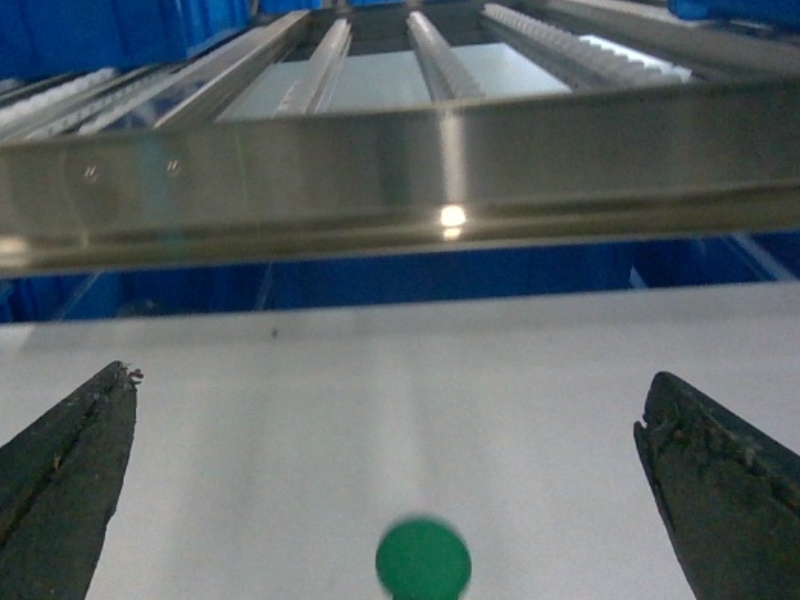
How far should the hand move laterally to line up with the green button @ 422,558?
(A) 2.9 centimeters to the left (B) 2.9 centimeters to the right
(B) 2.9 centimeters to the right
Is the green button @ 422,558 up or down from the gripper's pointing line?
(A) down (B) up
(A) down
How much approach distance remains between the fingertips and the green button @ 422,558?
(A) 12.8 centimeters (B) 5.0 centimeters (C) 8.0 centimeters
(C) 8.0 centimeters
